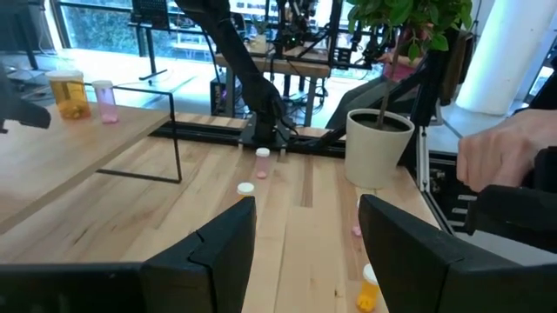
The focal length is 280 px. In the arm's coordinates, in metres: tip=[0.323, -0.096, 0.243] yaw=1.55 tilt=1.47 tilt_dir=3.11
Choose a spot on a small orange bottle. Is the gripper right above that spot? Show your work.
Small orange bottle: pixel (368, 290)
Spot straight below the gripper: below the image
Offset right in the image: about 0.119 m
Offset up in the image: about 0.143 m
Image right, in the arm's axes = (cos(yaw), sin(yaw)) = (cos(1.55), sin(1.55)) = (0.021, 1.000)
Image up, in the arm's axes = (-sin(yaw), cos(yaw)) = (-1.000, 0.021)
Move = offset right * image right + offset up * image up = 0.119 * (0.021, 1.000) + 0.143 * (-1.000, 0.021) = (-0.141, 0.122) m
Target = tip + move = (0.323, -0.096) + (-0.141, 0.122) = (0.182, 0.026) m
Distance to move = sqrt((-0.141)^2 + 0.122^2) = 0.186 m
Lined up (within 0.02 m)? 0.186 >= 0.02, so no
